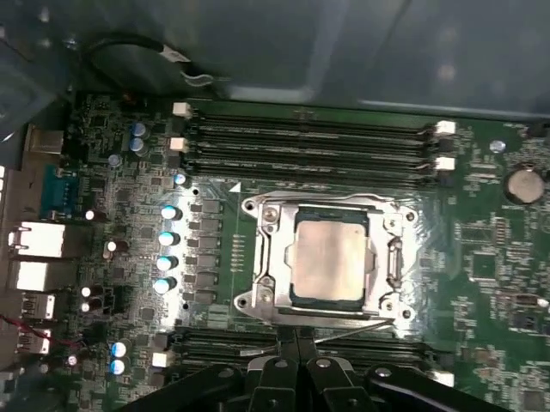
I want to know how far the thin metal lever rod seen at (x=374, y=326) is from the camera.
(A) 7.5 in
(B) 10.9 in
A
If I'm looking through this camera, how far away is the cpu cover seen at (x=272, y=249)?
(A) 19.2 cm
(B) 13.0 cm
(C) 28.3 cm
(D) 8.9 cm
A
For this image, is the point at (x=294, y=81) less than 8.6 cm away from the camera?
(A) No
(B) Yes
A
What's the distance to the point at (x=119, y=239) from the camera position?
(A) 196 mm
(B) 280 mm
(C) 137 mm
A
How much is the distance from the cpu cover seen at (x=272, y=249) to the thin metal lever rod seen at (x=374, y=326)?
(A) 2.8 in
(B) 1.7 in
A
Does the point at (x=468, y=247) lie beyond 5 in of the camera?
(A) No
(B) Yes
B
